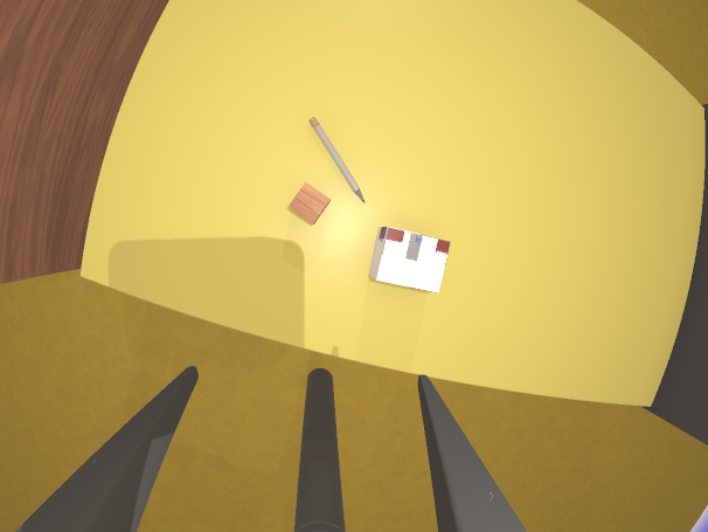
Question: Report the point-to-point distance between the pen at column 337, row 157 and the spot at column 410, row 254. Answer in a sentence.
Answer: I'd say 15.5cm.

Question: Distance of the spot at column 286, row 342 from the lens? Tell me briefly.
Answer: 45.4cm from the camera.

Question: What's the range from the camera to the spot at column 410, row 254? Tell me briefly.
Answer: Looks like 38.6cm.

